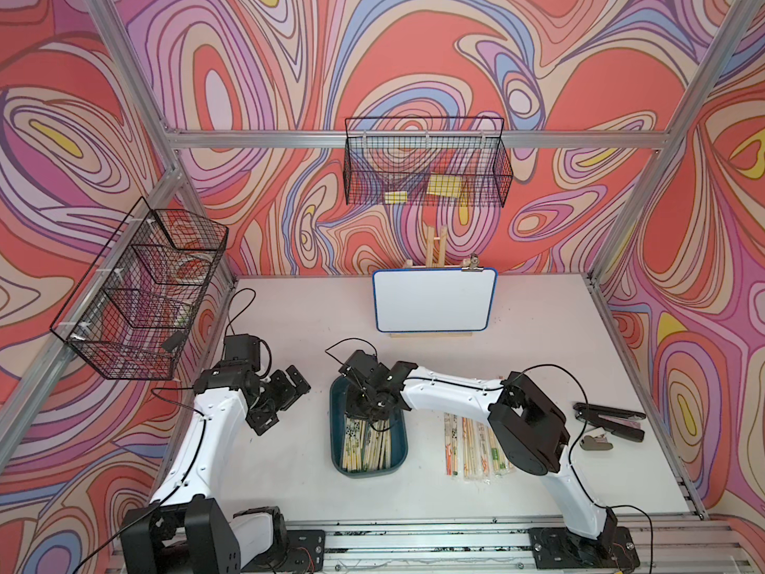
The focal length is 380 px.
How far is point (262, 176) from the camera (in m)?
1.007
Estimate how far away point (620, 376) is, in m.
1.013
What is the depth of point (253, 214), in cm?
109.4
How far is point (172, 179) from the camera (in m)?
0.930
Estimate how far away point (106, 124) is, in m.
0.746
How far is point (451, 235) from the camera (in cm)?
115.6
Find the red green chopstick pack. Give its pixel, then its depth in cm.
(470, 431), 90.2 cm
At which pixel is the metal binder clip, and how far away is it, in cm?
(470, 264), 88.3 cm
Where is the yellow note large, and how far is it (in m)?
(440, 185), 0.913 m
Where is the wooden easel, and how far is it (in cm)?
(430, 265), 91.6 cm
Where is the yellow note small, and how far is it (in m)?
(390, 198), 0.844 m
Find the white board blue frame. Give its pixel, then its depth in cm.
(422, 300), 96.4 cm
